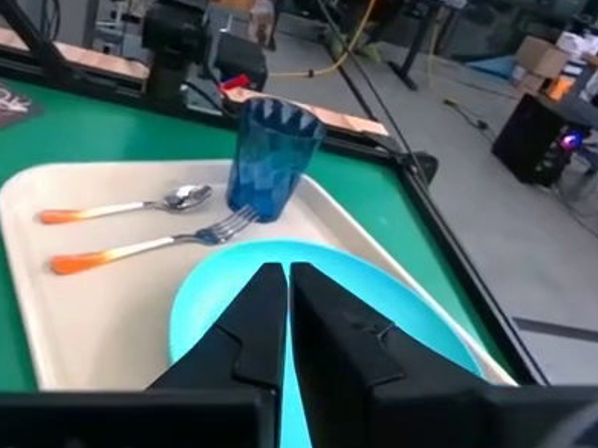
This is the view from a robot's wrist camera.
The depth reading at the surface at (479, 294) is 0.564 metres.
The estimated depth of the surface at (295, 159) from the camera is 0.508 metres.
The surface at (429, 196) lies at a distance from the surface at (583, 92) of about 3.502 metres.
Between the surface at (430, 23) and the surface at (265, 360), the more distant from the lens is the surface at (430, 23).
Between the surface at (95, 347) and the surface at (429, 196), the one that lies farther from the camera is the surface at (429, 196).
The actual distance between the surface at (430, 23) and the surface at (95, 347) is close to 4.833 metres.
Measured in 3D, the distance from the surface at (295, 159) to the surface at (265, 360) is 0.451 metres.
